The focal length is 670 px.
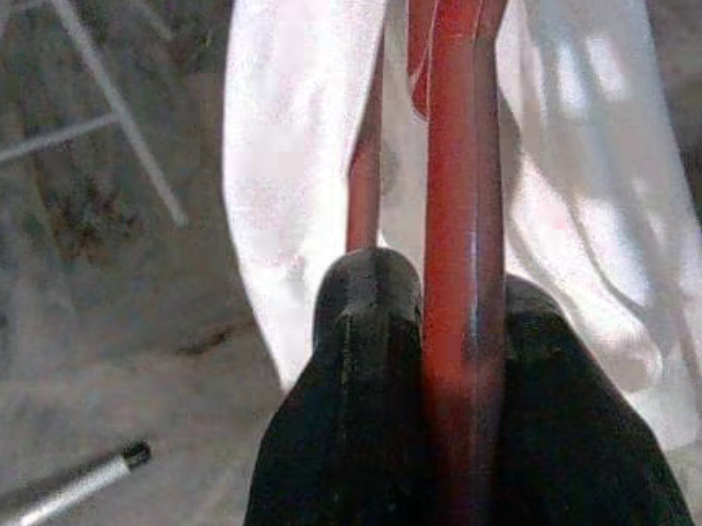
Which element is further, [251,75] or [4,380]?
[4,380]

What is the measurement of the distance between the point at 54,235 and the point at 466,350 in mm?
1090

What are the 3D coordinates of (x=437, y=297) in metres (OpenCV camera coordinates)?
(0.009, 0.004, 0.068)

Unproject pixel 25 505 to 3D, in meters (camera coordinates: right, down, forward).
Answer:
(-0.420, 0.314, 0.879)

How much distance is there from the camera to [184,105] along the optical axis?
108.5 centimetres

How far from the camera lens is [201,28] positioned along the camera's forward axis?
115.3 centimetres

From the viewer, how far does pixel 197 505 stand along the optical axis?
0.82 meters

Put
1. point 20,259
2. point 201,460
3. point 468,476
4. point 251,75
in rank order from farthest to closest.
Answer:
point 20,259
point 201,460
point 251,75
point 468,476

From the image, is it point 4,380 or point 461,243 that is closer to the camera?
point 461,243

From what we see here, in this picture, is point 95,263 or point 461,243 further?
point 95,263

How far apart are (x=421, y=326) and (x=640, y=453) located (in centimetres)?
2.6

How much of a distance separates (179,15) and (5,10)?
18.64 inches

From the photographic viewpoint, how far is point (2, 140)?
1.18 m

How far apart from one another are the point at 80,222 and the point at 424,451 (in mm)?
1071

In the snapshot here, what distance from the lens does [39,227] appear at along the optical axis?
1062 mm

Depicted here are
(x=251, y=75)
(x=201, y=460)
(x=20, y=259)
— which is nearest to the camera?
(x=251, y=75)

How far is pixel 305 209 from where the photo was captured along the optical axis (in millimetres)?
162

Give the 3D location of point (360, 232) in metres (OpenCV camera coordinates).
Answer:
(0.002, -0.007, 0.156)

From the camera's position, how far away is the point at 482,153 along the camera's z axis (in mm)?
72

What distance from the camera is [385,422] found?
6.1 centimetres

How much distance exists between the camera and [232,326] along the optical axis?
0.90 metres

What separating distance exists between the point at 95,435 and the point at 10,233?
0.39m
